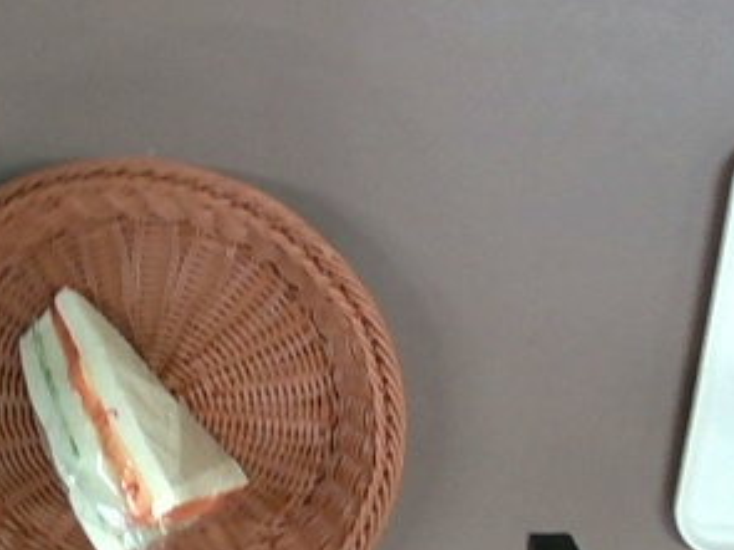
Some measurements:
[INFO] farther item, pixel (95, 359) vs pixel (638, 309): pixel (638, 309)
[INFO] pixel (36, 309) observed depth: 54.9 centimetres
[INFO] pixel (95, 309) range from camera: 54.7 centimetres
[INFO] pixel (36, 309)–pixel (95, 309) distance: 3.5 centimetres
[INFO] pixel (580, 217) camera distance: 56.4 centimetres
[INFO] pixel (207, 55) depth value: 53.6 centimetres
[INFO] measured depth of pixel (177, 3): 52.9 centimetres
